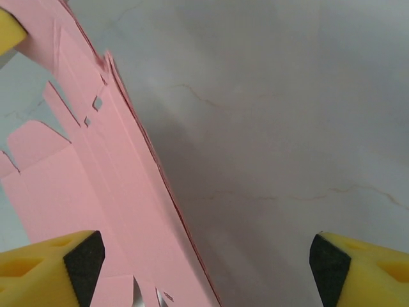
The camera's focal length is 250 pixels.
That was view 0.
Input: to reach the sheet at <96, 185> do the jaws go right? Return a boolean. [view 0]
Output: false
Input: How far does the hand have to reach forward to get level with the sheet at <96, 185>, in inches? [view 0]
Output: 4.5 in
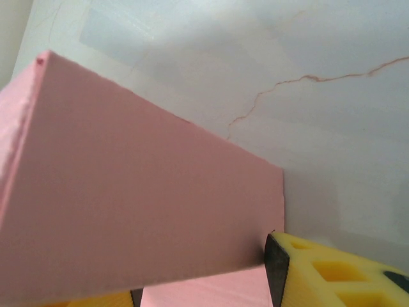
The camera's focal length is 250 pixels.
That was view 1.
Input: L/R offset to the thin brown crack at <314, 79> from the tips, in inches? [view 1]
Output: right by 1.9 in
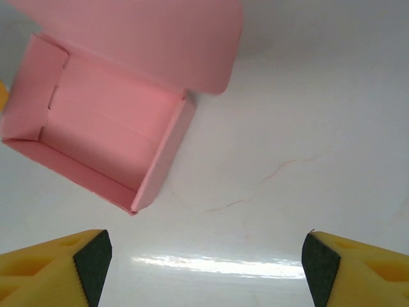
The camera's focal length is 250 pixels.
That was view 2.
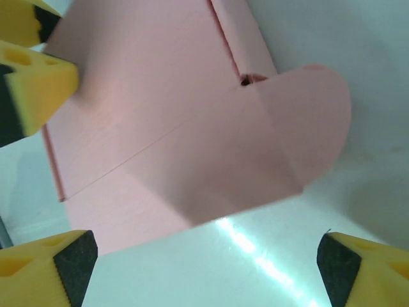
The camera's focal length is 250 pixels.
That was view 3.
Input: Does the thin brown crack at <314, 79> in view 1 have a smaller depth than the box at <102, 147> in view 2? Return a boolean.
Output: true
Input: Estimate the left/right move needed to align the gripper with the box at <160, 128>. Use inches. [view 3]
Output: left by 0.8 in
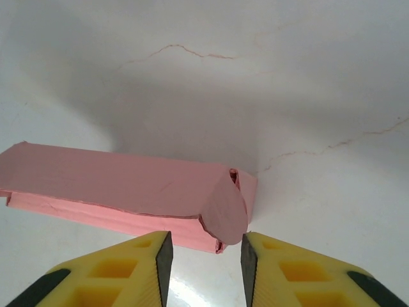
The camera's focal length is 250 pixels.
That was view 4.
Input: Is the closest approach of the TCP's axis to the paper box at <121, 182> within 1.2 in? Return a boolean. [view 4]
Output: false
